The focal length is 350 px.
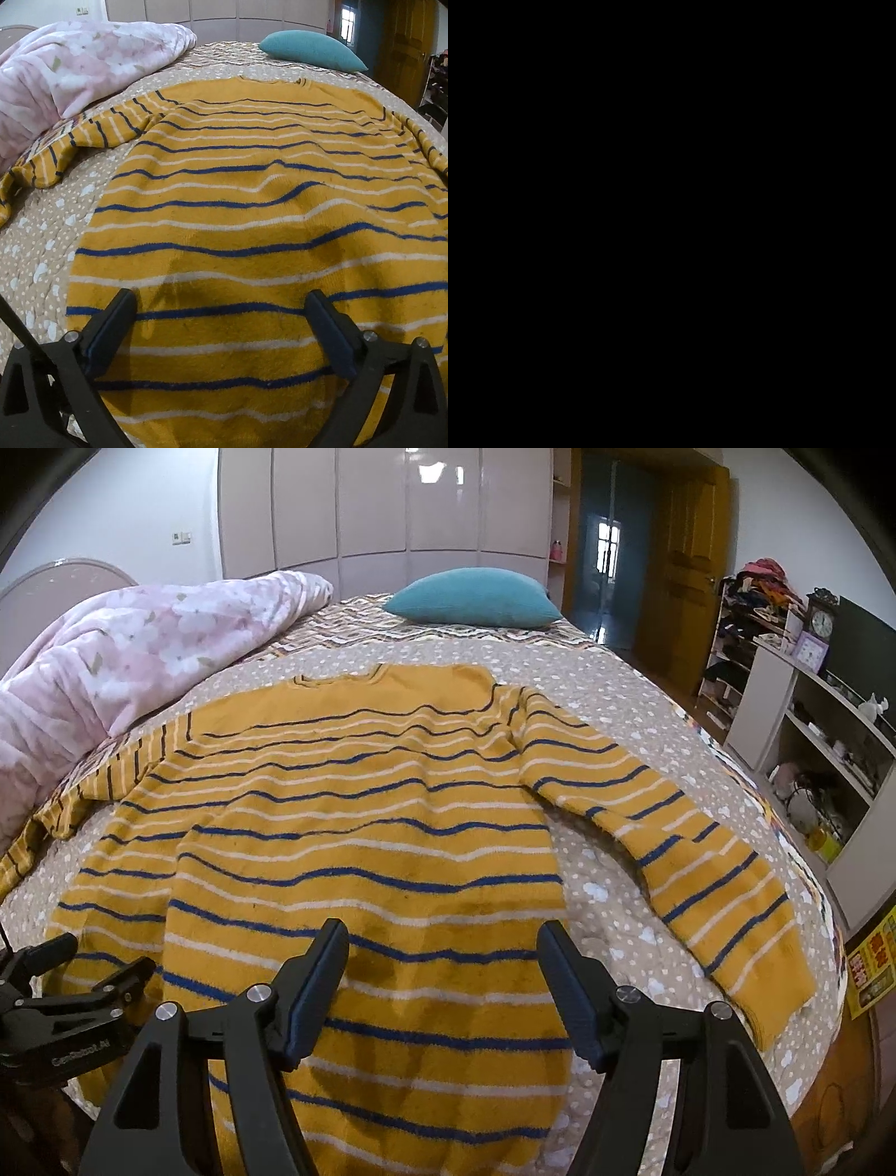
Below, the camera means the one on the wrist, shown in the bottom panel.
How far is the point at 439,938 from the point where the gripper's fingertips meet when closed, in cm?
2.7

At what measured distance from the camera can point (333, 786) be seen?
0.242 metres

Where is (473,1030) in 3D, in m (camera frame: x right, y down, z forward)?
(0.013, 0.081, 0.125)

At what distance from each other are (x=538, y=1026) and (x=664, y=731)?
14.53 inches

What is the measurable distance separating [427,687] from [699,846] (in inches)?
12.26

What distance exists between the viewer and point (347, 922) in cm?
14.8

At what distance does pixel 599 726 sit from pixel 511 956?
0.929 ft

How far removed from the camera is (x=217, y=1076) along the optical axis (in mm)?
90

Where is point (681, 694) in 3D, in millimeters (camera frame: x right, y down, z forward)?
(1778, -1029, 1941)

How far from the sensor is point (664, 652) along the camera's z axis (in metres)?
2.068

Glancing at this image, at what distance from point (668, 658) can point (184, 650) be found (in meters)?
2.974

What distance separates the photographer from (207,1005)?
105 millimetres

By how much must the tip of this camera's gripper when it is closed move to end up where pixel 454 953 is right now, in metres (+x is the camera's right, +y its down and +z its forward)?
(0.005, 0.018, 0.020)

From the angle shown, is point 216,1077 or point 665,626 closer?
point 216,1077

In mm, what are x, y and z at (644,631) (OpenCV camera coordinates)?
(1808, -1806, 2277)

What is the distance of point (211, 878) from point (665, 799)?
1.039 ft

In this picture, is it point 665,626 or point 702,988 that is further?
point 665,626

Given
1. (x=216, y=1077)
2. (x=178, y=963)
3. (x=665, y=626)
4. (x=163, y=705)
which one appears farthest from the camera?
(x=665, y=626)

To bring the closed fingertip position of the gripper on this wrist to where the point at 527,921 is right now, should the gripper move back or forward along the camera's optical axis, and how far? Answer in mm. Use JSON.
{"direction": "forward", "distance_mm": 30}

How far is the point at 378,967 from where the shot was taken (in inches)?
5.51

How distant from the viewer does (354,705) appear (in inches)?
13.18

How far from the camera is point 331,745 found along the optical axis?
0.285 meters

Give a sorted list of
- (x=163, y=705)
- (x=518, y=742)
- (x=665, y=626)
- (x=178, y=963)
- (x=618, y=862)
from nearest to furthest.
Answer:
1. (x=178, y=963)
2. (x=618, y=862)
3. (x=518, y=742)
4. (x=163, y=705)
5. (x=665, y=626)

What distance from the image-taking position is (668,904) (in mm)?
162

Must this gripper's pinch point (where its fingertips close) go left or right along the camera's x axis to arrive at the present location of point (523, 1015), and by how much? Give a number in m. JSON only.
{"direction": "right", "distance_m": 0.033}

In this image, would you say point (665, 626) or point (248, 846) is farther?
point (665, 626)

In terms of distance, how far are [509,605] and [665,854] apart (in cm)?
72.7
